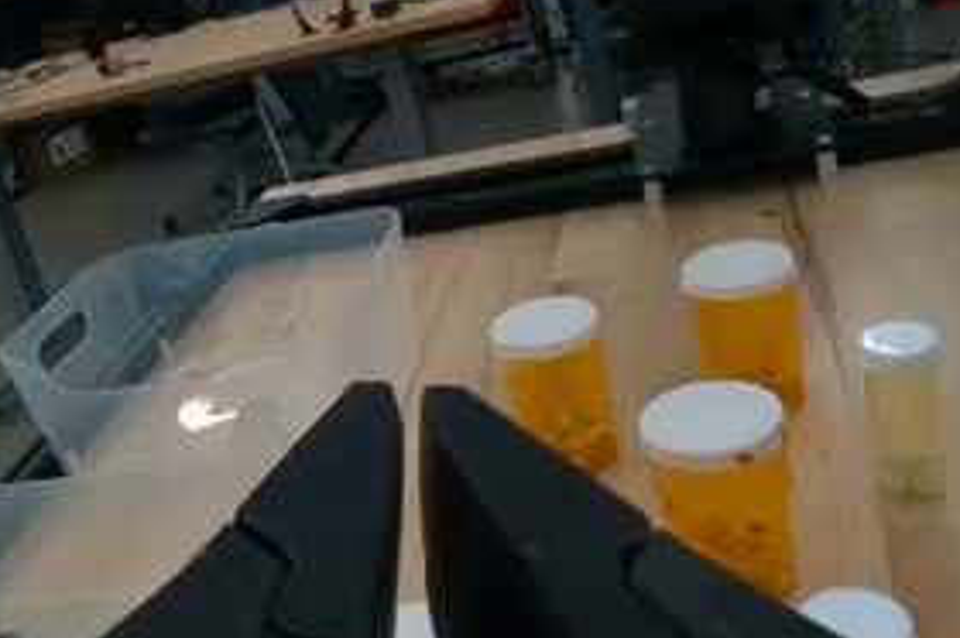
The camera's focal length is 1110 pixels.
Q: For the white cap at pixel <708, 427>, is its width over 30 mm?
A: Yes
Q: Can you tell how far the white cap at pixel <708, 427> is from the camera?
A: 35.9 cm
